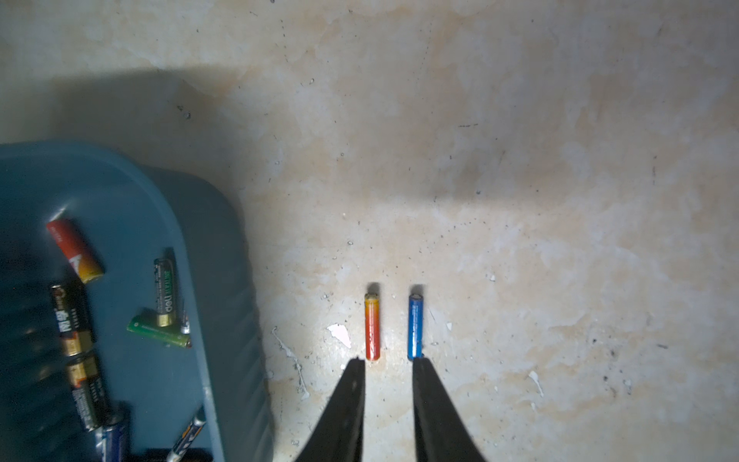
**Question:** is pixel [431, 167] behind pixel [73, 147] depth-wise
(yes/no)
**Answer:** Yes.

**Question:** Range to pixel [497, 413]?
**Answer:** 7.5 inches.

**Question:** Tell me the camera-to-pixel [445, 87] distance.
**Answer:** 6.5 inches.

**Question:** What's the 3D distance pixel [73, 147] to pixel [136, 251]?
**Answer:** 3.5 inches.

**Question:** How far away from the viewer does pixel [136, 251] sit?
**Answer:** 7.1 inches.

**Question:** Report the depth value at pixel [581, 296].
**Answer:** 7.0 inches.

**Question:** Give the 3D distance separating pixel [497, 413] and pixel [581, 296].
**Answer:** 3.9 inches.

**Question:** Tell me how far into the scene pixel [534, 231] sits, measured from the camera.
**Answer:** 6.9 inches.

